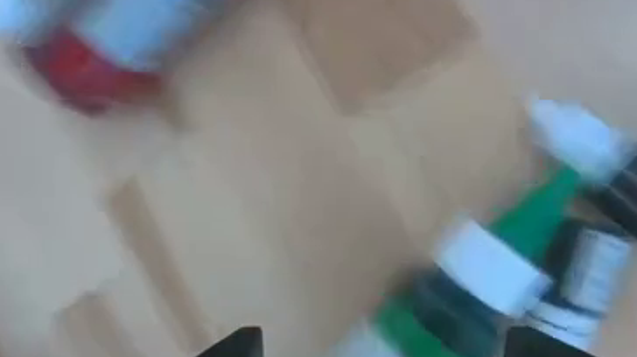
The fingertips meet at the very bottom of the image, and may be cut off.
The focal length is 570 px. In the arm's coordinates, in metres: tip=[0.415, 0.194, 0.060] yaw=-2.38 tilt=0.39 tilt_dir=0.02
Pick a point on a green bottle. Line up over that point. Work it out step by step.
Green bottle: pixel (417, 354)
Where the gripper would land: (415, 308)
Offset right in the image ~ 0.000 m
Offset up in the image ~ -0.011 m
Image right, in the arm's axes = (cos(yaw), sin(yaw)) = (cos(-2.38), sin(-2.38)) = (-0.724, -0.690)
Image up, in the arm's axes = (-sin(yaw), cos(yaw)) = (0.690, -0.724)
Move = offset right * image right + offset up * image up = 0.000 * (-0.724, -0.690) + (-0.011) * (0.690, -0.724) = (-0.008, 0.008) m
Target = tip + move = (0.415, 0.194) + (-0.008, 0.008) = (0.407, 0.202) m
Distance to move = sqrt((-0.008)**2 + 0.008**2) = 0.011 m
Lined up before the move (within 0.02 m)? 0.011 < 0.02, so yes
